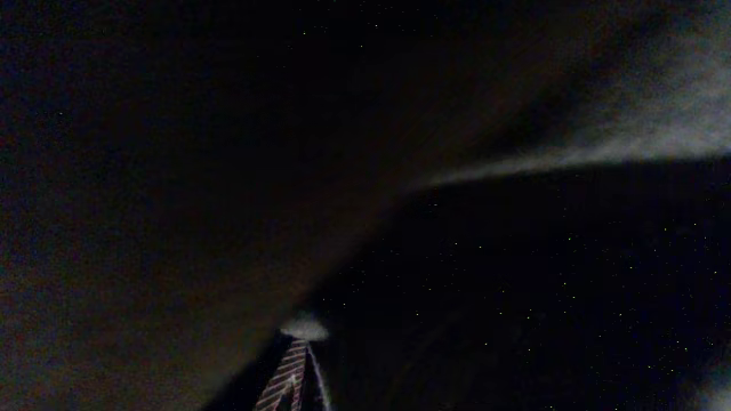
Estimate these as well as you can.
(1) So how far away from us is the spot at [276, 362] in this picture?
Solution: 0.070 metres.
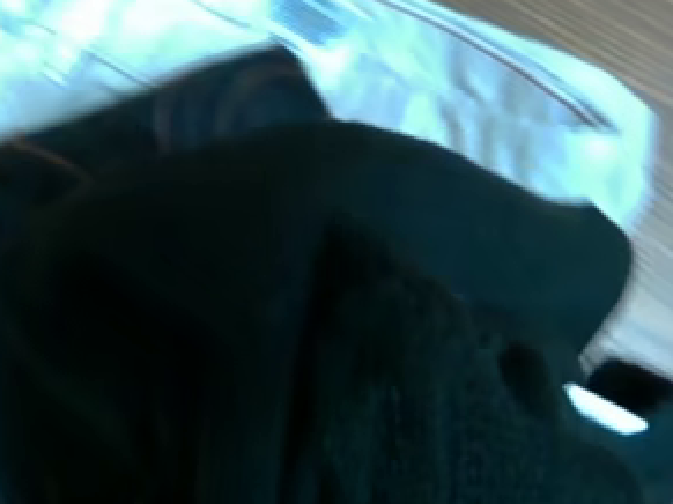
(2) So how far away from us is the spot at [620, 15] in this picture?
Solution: 0.379 metres.
